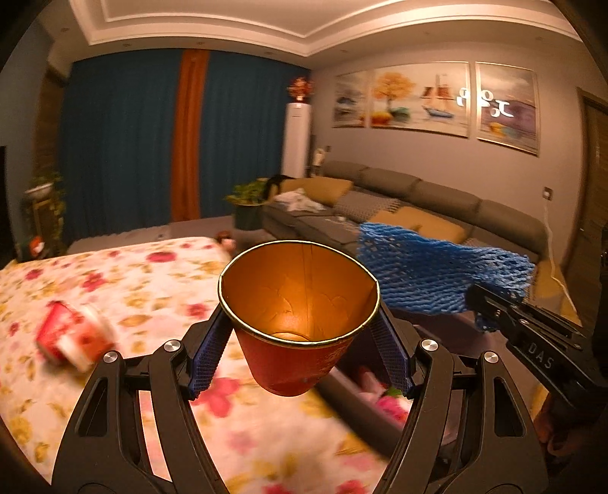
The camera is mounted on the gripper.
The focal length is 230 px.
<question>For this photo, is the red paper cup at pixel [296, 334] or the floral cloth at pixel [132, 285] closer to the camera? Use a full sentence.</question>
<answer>In the depth comparison of the red paper cup at pixel [296, 334] and the floral cloth at pixel [132, 285], the closer one is the red paper cup.</answer>
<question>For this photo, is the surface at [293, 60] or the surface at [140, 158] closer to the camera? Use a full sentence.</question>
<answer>In the depth comparison of the surface at [293, 60] and the surface at [140, 158], the closer one is the surface at [140, 158].</answer>
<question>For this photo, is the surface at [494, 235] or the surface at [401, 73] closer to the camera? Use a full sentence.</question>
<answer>In the depth comparison of the surface at [494, 235] and the surface at [401, 73], the closer one is the surface at [494, 235].</answer>
